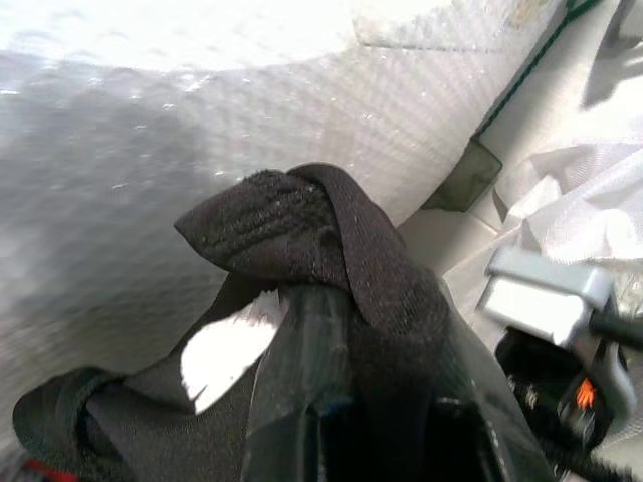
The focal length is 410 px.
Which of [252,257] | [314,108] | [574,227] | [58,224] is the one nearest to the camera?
[252,257]

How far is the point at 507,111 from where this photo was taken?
47.0 cm

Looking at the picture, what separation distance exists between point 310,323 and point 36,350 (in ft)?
0.51

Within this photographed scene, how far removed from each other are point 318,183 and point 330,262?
0.061 feet

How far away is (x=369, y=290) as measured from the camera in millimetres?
67

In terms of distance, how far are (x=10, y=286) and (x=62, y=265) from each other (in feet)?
0.05

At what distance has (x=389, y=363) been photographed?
0.196ft

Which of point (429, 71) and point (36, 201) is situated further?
point (429, 71)

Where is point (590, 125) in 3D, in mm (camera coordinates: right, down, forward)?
(266, -115, 407)

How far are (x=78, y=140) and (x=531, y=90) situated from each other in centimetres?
46.9

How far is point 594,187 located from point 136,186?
0.38m

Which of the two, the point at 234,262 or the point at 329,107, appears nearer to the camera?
the point at 234,262

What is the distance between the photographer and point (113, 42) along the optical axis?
98 mm

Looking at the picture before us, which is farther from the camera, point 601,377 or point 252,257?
point 601,377

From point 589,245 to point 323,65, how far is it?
314mm

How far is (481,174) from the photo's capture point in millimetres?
505

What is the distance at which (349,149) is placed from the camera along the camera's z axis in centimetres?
20.1

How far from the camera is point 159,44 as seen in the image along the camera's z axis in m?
0.11

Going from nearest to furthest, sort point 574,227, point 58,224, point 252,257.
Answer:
point 252,257 → point 58,224 → point 574,227

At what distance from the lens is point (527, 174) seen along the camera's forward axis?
45.5 centimetres

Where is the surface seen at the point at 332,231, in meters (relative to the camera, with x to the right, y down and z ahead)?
(0.001, -0.002, 0.080)

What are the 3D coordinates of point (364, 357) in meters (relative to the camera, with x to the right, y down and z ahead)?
(0.006, 0.018, 0.061)

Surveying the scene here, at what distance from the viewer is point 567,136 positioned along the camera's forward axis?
1.401ft
